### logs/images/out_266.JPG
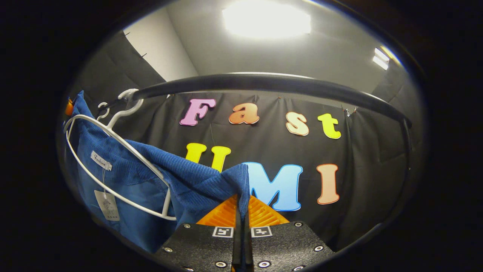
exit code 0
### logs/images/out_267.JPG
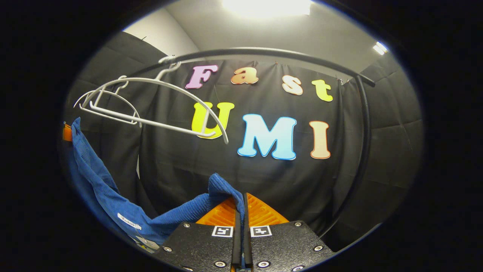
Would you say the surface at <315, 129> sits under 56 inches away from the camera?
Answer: Yes
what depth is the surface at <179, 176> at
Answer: Approximately 28.3 inches
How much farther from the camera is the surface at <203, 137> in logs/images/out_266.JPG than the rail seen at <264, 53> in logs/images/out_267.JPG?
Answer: 24.8 inches
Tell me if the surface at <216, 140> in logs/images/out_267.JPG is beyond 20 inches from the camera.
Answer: Yes
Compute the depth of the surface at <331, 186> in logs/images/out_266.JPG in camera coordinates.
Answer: Approximately 19.6 inches
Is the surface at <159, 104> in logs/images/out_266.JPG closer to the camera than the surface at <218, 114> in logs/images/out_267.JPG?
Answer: No
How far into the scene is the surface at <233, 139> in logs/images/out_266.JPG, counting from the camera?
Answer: Approximately 29.9 inches
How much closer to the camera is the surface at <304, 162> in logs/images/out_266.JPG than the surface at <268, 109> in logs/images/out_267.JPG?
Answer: 6.1 inches
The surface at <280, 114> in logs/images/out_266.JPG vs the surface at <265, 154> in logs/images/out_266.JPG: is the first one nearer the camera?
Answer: No
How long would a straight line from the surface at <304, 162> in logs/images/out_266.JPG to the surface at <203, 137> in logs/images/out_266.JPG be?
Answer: Approximately 26.0 inches
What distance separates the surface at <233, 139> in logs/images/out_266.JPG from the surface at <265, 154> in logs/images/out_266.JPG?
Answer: Approximately 9.0 inches
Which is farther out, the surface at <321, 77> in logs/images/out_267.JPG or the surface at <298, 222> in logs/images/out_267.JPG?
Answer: The surface at <321, 77> in logs/images/out_267.JPG
